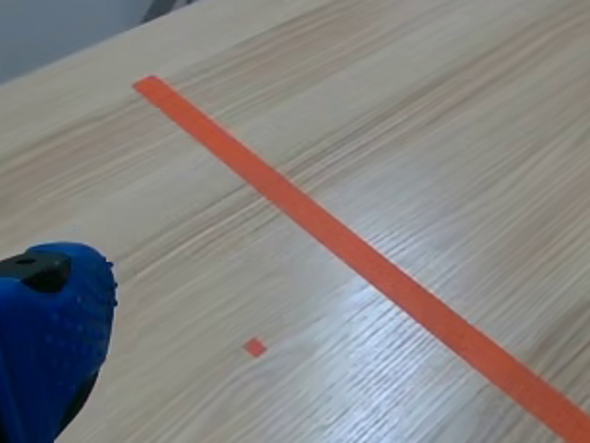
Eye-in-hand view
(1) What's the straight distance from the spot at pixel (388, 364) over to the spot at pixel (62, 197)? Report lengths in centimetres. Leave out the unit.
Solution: 22.5
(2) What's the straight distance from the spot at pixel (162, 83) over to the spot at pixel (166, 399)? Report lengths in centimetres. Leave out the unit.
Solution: 25.7
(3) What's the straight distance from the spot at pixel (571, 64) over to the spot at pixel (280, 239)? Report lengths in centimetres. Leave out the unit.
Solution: 27.7
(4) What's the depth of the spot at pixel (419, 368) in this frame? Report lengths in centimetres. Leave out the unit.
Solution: 37.7
